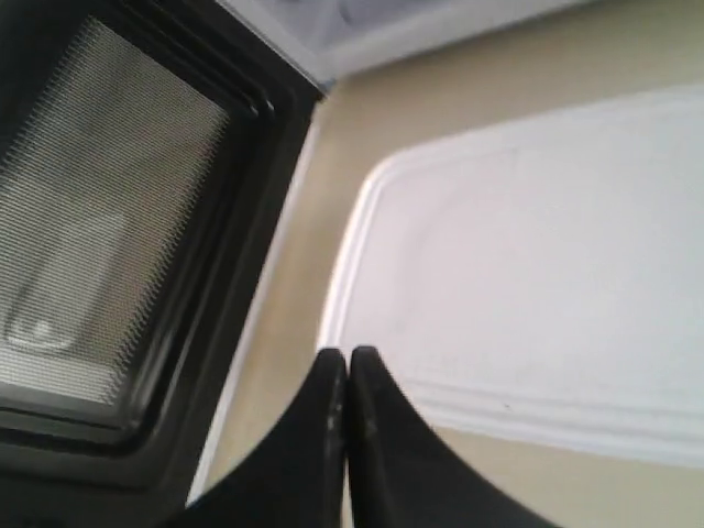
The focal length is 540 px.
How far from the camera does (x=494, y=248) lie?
11.74 inches

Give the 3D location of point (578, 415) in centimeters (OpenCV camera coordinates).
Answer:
(9.6, 7.4, 23.2)

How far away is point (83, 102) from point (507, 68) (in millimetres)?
267

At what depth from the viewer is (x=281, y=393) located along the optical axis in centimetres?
35.5

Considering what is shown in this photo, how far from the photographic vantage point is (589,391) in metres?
0.234

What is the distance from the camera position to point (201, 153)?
387 millimetres

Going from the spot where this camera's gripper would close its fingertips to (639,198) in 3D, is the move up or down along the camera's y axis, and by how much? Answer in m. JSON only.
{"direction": "up", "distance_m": 0.052}

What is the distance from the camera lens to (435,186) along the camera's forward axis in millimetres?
350

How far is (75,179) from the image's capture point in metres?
0.325

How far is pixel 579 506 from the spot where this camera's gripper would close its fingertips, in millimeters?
151

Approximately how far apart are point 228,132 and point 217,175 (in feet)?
0.114

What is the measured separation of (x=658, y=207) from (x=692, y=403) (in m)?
0.089

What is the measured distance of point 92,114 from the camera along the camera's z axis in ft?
1.103

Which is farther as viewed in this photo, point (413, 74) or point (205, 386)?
point (413, 74)

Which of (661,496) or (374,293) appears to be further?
(374,293)

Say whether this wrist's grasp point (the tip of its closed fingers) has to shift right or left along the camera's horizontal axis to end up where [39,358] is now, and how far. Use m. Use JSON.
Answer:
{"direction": "left", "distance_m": 0.171}

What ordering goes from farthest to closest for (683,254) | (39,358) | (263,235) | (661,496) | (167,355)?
1. (263,235)
2. (167,355)
3. (39,358)
4. (683,254)
5. (661,496)

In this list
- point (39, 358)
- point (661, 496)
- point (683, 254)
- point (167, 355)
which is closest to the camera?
point (661, 496)

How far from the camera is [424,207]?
34.7 cm

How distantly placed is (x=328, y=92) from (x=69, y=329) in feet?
0.889

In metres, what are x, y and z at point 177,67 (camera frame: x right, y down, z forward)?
(-0.119, -0.120, 0.377)

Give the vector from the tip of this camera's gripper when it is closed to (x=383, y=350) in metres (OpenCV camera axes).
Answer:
(0.020, 0.032, 0.196)

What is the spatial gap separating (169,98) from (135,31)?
4.5cm

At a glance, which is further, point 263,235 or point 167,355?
point 263,235

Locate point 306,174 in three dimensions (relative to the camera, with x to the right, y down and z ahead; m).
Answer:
(-0.036, -0.055, 0.444)

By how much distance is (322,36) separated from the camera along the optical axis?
435 mm

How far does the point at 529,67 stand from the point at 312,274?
0.649 feet
